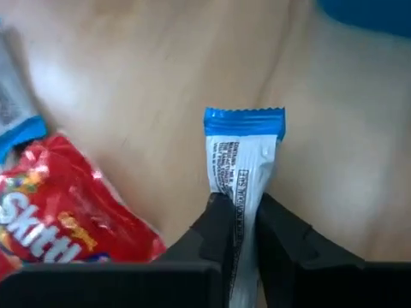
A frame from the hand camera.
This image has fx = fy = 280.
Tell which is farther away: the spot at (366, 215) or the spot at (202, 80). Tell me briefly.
The spot at (202, 80), I'd say.
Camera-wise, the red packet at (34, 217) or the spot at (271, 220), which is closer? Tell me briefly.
That's the spot at (271, 220).
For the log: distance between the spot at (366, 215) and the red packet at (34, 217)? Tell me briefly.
Straight line: 13.1 centimetres.
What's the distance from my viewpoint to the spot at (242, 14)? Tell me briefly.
It's about 13.2 centimetres away.
